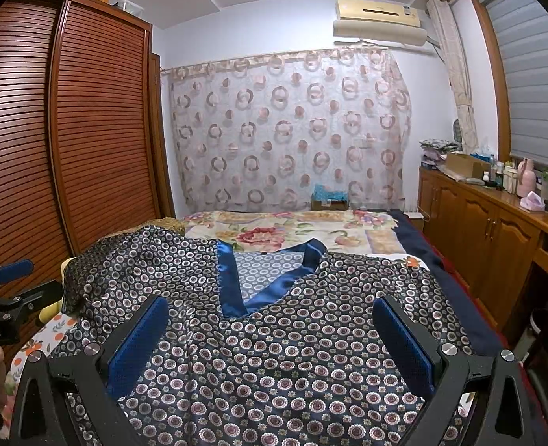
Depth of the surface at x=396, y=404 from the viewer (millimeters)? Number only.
166
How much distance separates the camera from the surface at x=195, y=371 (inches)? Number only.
8.3
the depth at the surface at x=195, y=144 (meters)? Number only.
2.144
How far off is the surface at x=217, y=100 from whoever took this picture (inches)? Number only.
78.2
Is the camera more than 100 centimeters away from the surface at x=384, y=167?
Yes.
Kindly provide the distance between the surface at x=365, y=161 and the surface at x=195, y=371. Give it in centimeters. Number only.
208.6
